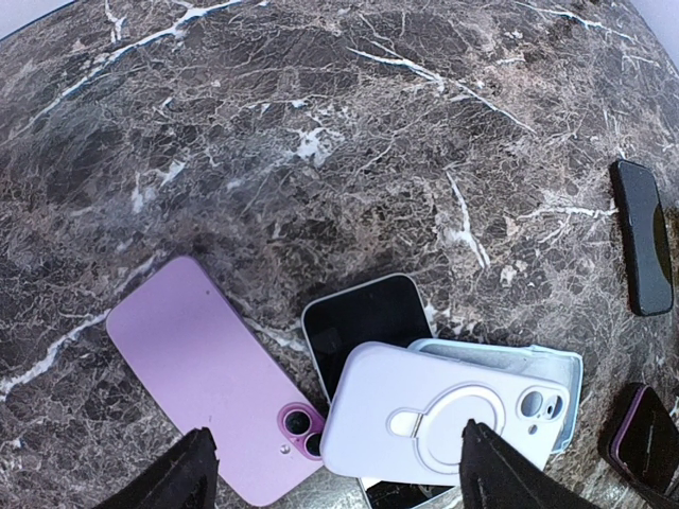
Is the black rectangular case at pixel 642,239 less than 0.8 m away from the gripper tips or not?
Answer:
yes
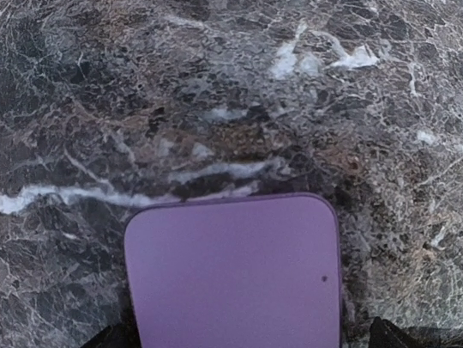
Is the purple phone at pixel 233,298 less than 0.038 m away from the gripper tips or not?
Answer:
yes
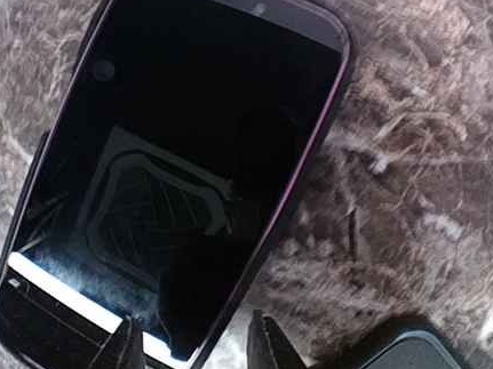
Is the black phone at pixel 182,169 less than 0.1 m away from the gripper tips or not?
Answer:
yes
